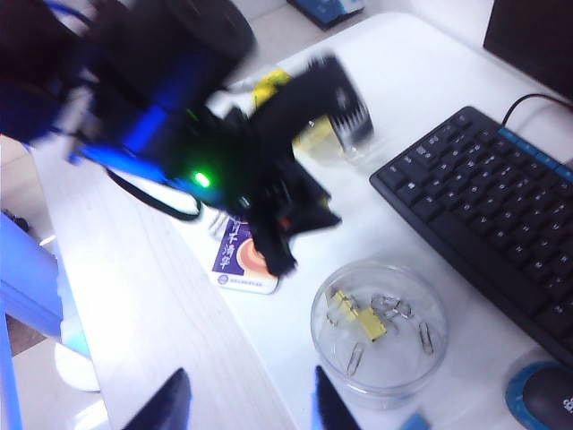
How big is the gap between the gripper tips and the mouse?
10.7 inches
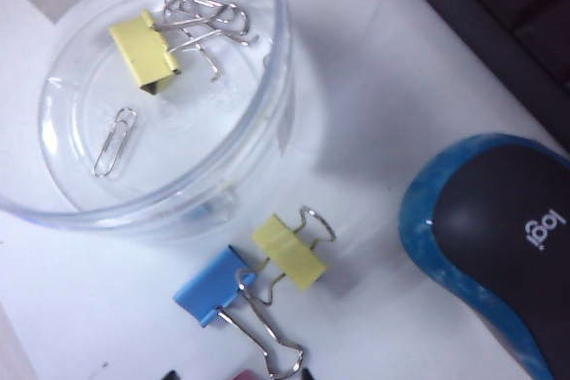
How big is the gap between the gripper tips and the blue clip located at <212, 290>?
2.3 inches
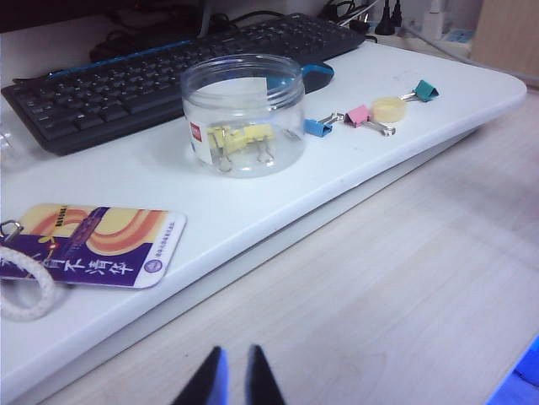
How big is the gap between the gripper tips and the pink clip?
12.3 inches
